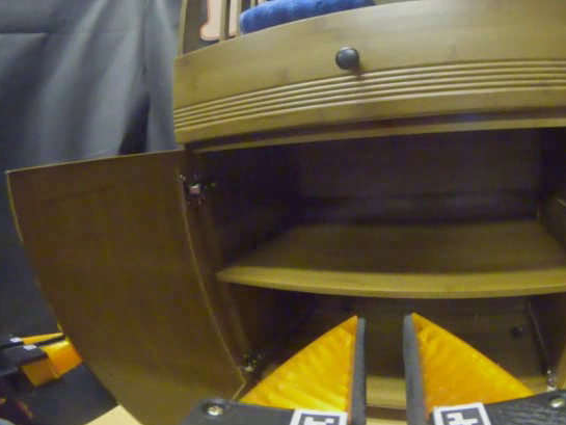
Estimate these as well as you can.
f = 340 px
- i need the depth for the surface at (443, 153)
- 0.647 m
- Based on this photo, what's the distance between the surface at (184, 187) and the surface at (457, 121)?
- 0.361 m
- Which is farther out, the surface at (184, 187) or the surface at (464, 177)?
- The surface at (464, 177)
- Looking at this photo, what's the depth of the surface at (496, 416)?
- 0.055 m
- Of the surface at (457, 121) and the surface at (304, 217), which is a longer way from the camera?
- The surface at (304, 217)
- what's the real distance the surface at (304, 217) to the surface at (464, 177)
- 0.396 m
